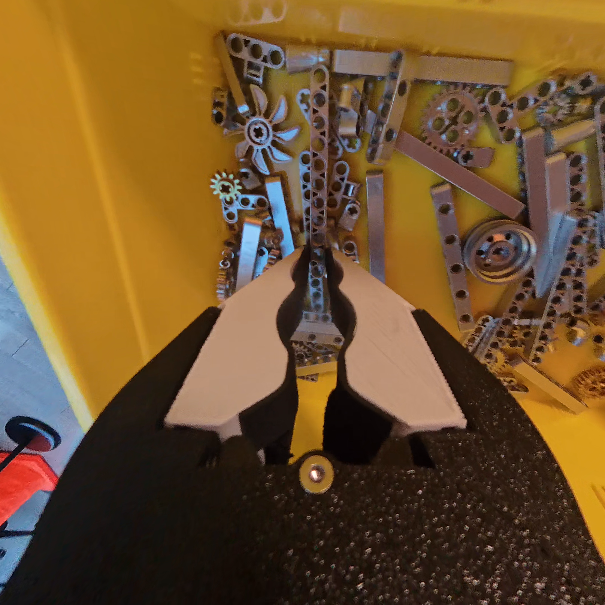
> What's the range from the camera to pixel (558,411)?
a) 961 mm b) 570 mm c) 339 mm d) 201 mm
d
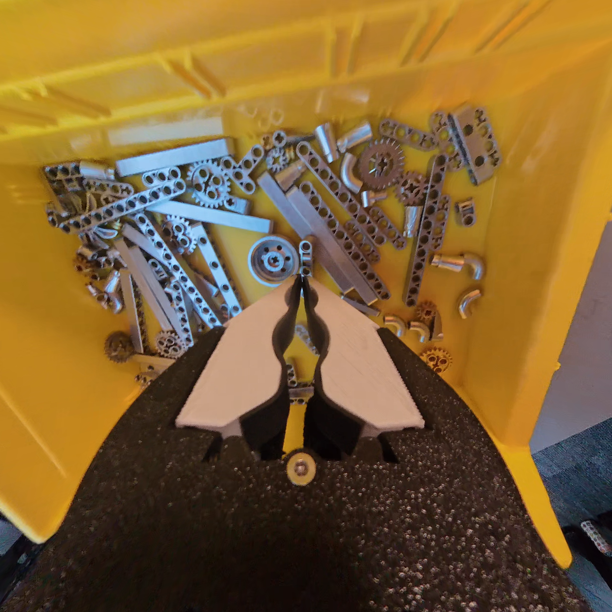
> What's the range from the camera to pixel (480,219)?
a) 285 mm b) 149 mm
b
